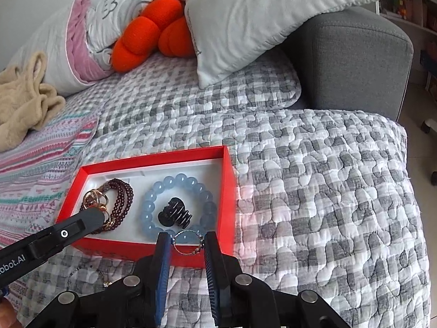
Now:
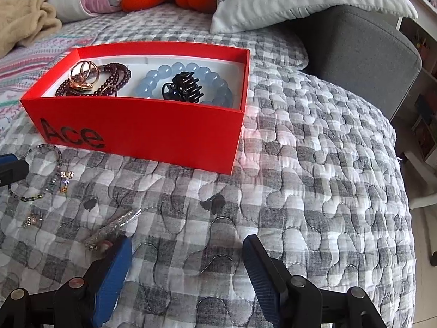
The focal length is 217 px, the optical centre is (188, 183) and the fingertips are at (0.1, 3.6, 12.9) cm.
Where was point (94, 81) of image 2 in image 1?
[106, 202]
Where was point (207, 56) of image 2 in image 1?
[192, 159]
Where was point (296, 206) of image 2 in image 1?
[290, 284]
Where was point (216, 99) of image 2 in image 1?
[202, 219]
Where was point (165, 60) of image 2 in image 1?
[158, 172]
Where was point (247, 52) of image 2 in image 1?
[223, 145]
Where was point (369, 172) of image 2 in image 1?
[370, 218]
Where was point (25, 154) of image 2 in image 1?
[71, 265]
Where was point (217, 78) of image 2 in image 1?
[202, 190]
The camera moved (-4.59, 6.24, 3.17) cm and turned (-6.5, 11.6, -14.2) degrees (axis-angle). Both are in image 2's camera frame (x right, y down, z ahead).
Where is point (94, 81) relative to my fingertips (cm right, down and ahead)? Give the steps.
In image 1: (106, 202)
Lens distortion: too large to triangulate
Estimated depth ~ 16.7 cm
Right of the camera ~ -8.5 cm
Down from the camera ~ -9.3 cm
Offset = (right, down, depth) - fingertips = (-8.5, -9.3, 16.7) - (0.1, 3.6, 12.9) = (-8.6, -12.9, 3.8) cm
Would the fingertips close on that exact spot? no
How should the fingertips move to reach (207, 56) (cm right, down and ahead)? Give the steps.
In image 1: (192, 159)
Lens distortion: too large to triangulate
Estimated depth ~ 16.7 cm
Right of the camera ~ 1.7 cm
Down from the camera ~ -11.2 cm
Offset = (right, down, depth) - fingertips = (1.7, -11.2, 16.7) - (0.1, 3.6, 12.9) = (1.6, -14.8, 3.8) cm
Would the fingertips close on that exact spot? no
